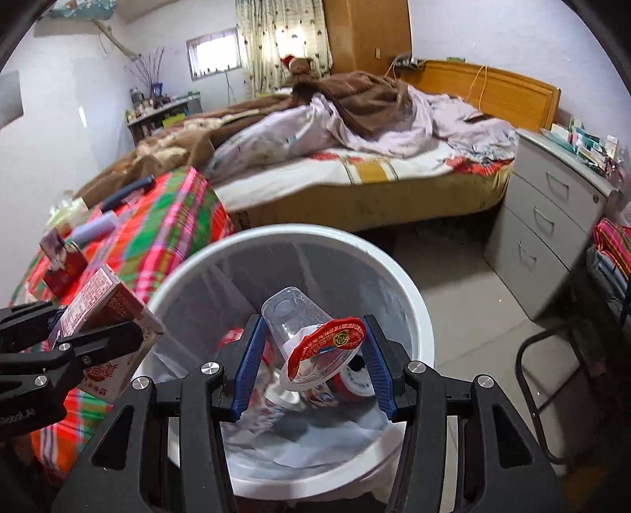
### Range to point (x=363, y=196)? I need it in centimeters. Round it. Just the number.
62

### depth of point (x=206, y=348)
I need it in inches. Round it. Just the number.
9

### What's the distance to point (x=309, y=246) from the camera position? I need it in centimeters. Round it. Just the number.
25

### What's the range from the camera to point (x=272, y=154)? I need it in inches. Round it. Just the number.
26

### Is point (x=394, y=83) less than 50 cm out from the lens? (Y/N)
N

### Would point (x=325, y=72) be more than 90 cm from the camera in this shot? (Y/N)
Y

